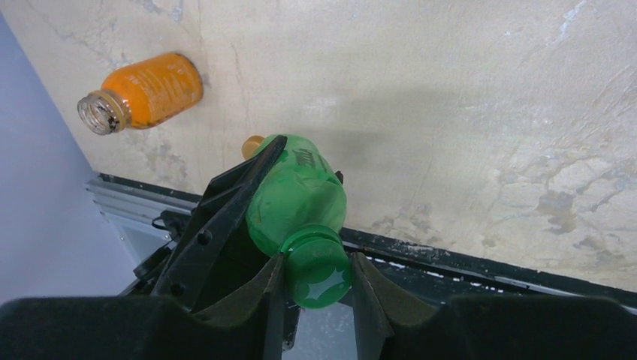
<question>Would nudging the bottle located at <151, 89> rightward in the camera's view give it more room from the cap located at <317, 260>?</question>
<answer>No</answer>
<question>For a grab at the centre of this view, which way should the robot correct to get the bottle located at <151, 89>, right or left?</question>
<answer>Left</answer>
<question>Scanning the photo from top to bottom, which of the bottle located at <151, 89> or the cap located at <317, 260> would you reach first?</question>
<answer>The bottle</answer>
